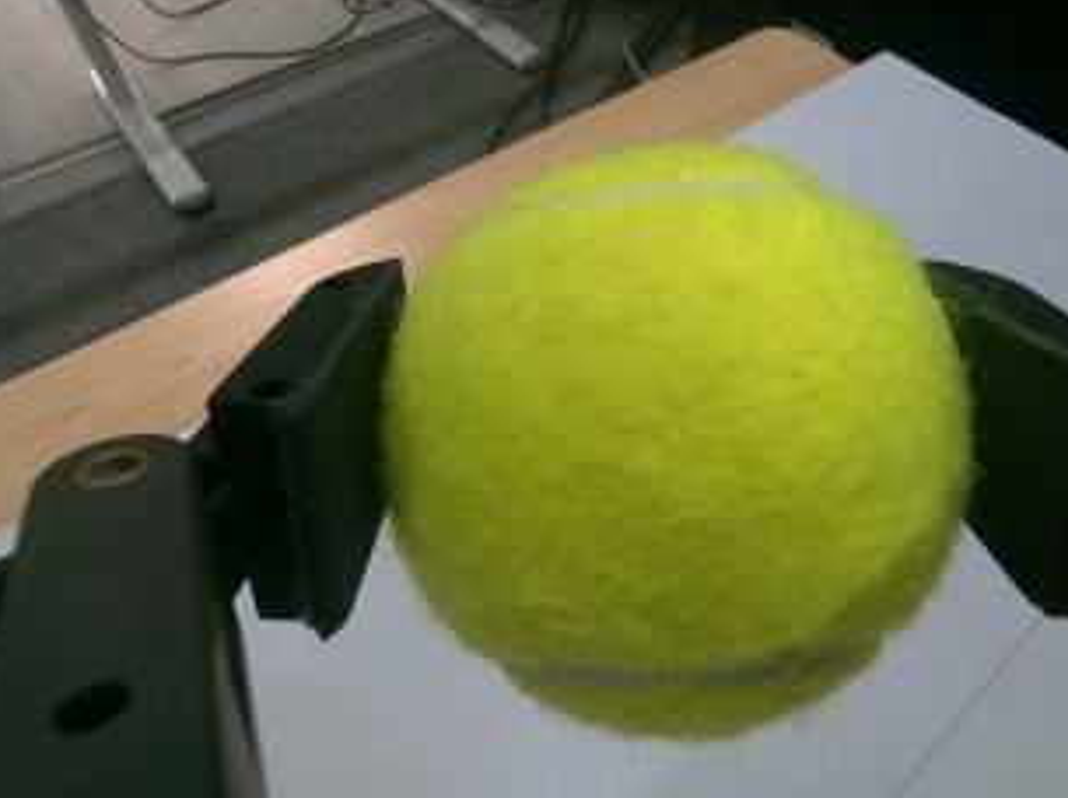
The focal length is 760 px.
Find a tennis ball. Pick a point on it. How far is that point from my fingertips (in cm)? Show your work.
Where the fingertips would meet: pixel (642, 345), depth ≈ 10.8 cm
Tennis ball: pixel (677, 407), depth ≈ 7.4 cm
Ahead = object depth - fingertip depth = 7.4 - 10.8 = -3.4 cm
Right of the fingertips ≈ 0.2 cm
Down from the fingertips ≈ 0.8 cm
Straight-line distance = √(ahead² + right² + down²) = √((-3.4)² + 0.2² + 0.8²) = 3.5 cm
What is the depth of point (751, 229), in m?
0.080
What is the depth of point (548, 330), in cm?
7.7
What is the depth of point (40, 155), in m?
1.508
